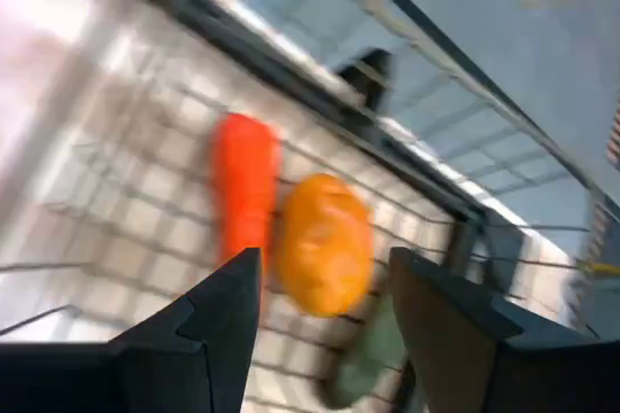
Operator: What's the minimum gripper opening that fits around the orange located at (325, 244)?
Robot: 0.061 metres
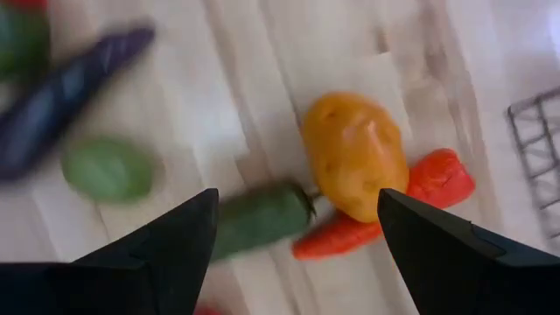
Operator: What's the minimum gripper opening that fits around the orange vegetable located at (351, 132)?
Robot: 0.059 metres
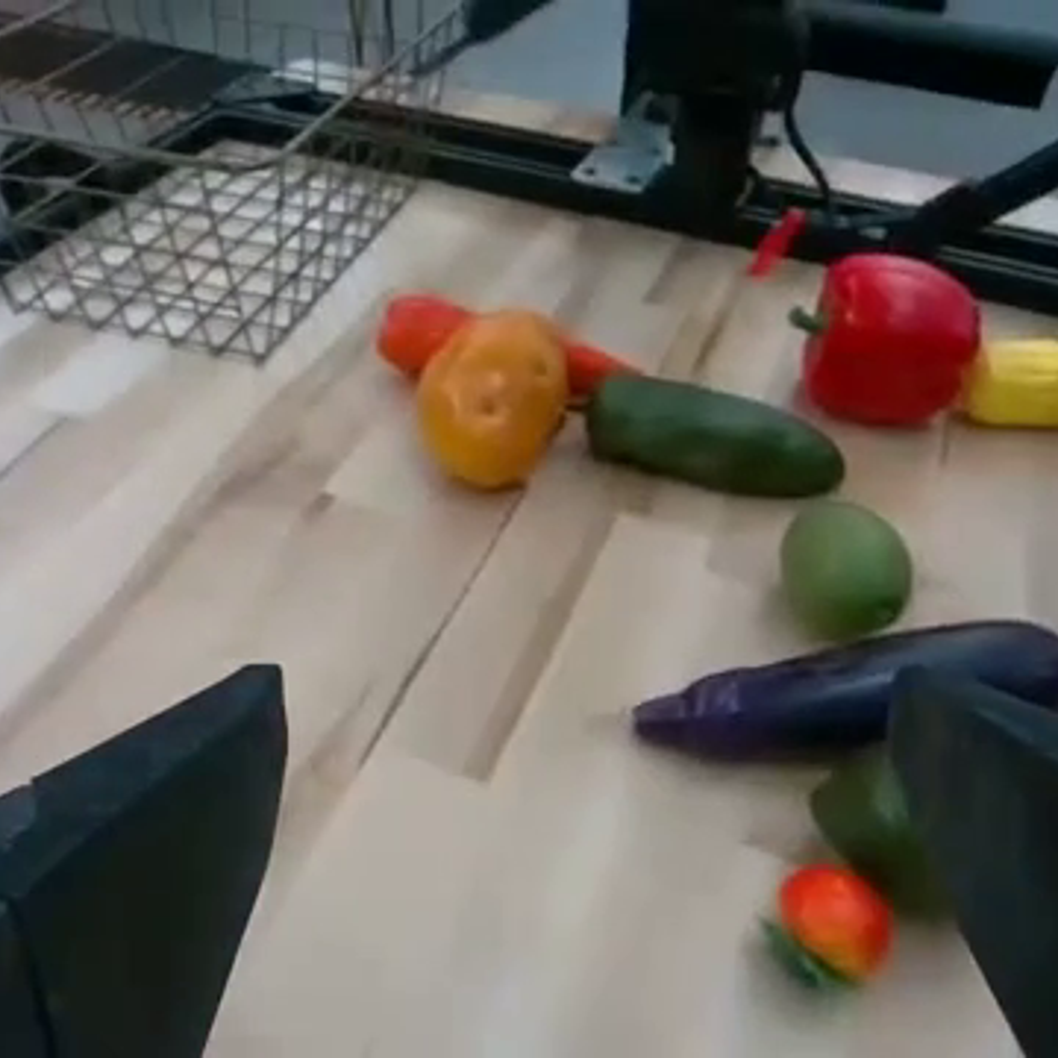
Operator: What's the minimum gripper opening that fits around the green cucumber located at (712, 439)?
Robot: 0.045 metres
